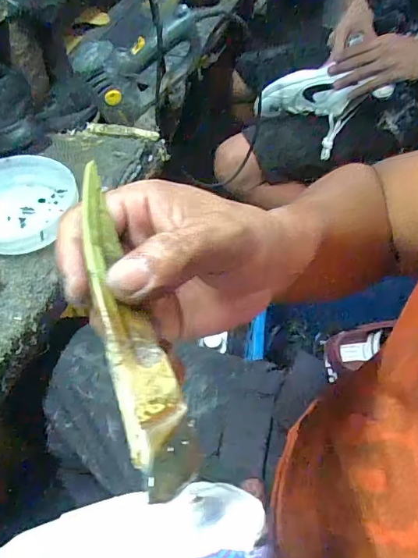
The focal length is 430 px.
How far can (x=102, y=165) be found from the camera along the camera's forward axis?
0.61 metres

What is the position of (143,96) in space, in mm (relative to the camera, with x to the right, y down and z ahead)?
(-115, -317, 721)

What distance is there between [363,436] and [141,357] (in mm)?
237

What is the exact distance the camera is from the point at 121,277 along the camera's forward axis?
0.16 m

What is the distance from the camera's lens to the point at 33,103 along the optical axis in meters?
0.69

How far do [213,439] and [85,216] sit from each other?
330 mm

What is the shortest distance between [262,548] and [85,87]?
0.69 meters

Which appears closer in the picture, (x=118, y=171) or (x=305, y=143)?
(x=118, y=171)

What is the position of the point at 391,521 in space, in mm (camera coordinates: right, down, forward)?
(106, 142, 287)

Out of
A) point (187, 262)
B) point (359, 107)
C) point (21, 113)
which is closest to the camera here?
point (187, 262)

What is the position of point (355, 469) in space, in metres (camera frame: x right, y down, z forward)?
(0.095, 0.124, 0.313)

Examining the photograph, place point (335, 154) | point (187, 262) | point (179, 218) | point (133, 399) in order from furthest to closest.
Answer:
point (335, 154), point (179, 218), point (187, 262), point (133, 399)

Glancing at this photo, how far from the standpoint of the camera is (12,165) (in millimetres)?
550

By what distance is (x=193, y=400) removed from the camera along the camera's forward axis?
1.520 feet

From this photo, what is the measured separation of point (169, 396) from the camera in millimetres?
147

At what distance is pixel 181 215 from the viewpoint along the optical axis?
205 mm

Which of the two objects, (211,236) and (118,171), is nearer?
(211,236)

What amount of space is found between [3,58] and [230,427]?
0.63 metres

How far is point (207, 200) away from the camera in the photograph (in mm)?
214

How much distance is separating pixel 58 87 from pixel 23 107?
0.07 m

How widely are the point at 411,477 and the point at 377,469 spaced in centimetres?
2.0

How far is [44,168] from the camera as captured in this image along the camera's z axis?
0.56 meters

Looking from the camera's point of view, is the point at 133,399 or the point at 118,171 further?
the point at 118,171
